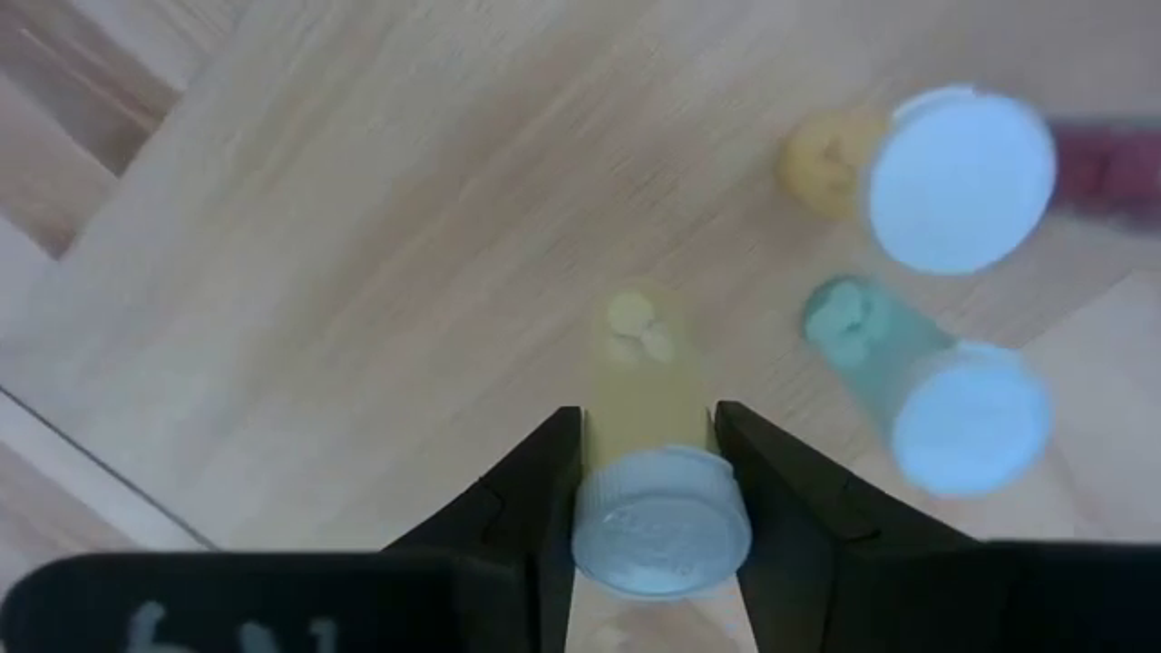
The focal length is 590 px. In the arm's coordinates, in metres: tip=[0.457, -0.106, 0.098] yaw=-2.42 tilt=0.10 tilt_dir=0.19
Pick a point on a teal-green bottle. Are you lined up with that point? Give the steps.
Teal-green bottle: at (917, 380)
Where the gripper would land: (646, 427)
Offset right in the picture ~ 0.046 m
Offset up in the picture ~ 0.011 m
Picture right, in the arm's axes = (cos(yaw), sin(yaw)) = (cos(-2.42), sin(-2.42)) = (-0.751, -0.661)
Picture up, in the arm's axes = (-sin(yaw), cos(yaw)) = (0.661, -0.751)
Move = offset right * picture right + offset up * picture up = 0.046 * (-0.751, -0.661) + 0.011 * (0.661, -0.751) = (-0.027, -0.039) m
Target = tip + move = (0.457, -0.106) + (-0.027, -0.039) = (0.430, -0.145) m
Distance to move = sqrt((-0.027)**2 + (-0.039)**2) = 0.047 m
Lined up (within 0.02 m)? 0.047 >= 0.02, so no
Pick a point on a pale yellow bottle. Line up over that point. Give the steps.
Pale yellow bottle: at (655, 452)
Where the gripper would land: (646, 427)
Offset right in the picture ~ 0.001 m
Offset up in the picture ~ 0.007 m (as if seen from straight overhead; perspective puts the point's pixel below the landing spot)
Picture right, in the arm's axes = (cos(yaw), sin(yaw)) = (cos(-2.42), sin(-2.42)) = (-0.751, -0.661)
Picture up, in the arm's axes = (-sin(yaw), cos(yaw)) = (0.661, -0.751)
Move = offset right * picture right + offset up * picture up = 0.001 * (-0.751, -0.661) + 0.007 * (0.661, -0.751) = (0.004, -0.006) m
Target = tip + move = (0.457, -0.106) + (0.004, -0.006) = (0.461, -0.112) m
Distance to move = sqrt(0.004**2 + (-0.006)**2) = 0.007 m
Lined up already (within 0.02 m)? 0.007 < 0.02, so yes
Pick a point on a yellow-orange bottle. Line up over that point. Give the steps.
Yellow-orange bottle: at (926, 173)
Where the gripper would land: (646, 427)
Offset right in the picture ~ 0.039 m
Offset up in the picture ~ 0.046 m
Picture right, in the arm's axes = (cos(yaw), sin(yaw)) = (cos(-2.42), sin(-2.42)) = (-0.751, -0.661)
Picture up, in the arm's axes = (-sin(yaw), cos(yaw)) = (0.661, -0.751)
Move = offset right * picture right + offset up * picture up = 0.039 * (-0.751, -0.661) + 0.046 * (0.661, -0.751) = (0.001, -0.060) m
Target = tip + move = (0.457, -0.106) + (0.001, -0.060) = (0.458, -0.166) m
Distance to move = sqrt(0.001**2 + (-0.060)**2) = 0.060 m
Lined up already (within 0.02 m)? 0.060 >= 0.02, so no
